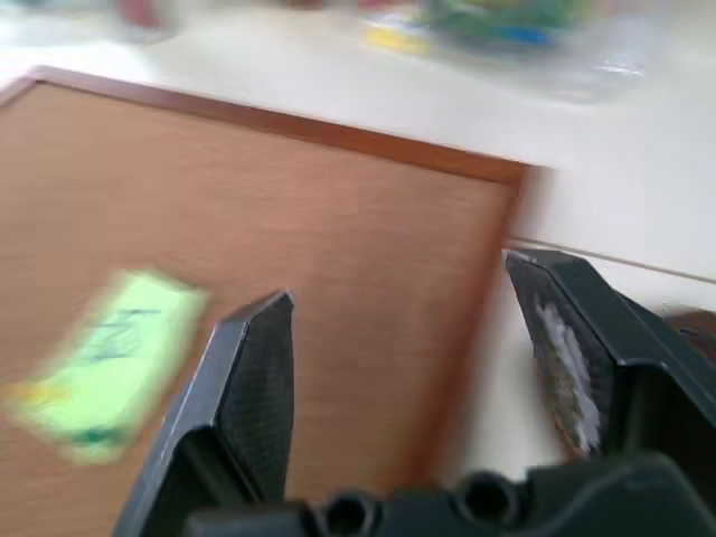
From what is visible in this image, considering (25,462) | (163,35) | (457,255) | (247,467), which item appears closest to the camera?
(247,467)

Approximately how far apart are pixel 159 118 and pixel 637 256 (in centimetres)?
27.4

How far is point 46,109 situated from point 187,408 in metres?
0.295

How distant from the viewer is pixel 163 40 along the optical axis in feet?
1.096

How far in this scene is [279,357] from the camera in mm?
90

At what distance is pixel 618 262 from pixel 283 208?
166 mm

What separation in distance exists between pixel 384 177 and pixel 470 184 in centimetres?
4.5

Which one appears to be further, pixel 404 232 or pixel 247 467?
pixel 404 232

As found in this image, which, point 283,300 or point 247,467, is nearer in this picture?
point 247,467

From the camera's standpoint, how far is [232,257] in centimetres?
20.7

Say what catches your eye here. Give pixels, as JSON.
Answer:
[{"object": "tray", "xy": [690, 327]}]

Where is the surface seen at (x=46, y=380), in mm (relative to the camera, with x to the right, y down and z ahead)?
(-121, 45, 173)

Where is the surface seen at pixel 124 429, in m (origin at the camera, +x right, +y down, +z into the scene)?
(-0.085, 0.060, 0.162)

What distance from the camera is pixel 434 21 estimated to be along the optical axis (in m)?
0.295

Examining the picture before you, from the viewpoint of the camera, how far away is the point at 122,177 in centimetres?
23.7

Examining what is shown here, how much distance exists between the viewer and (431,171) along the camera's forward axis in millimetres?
239

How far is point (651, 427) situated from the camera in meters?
0.062

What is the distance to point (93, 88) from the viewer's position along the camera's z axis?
11.20 inches
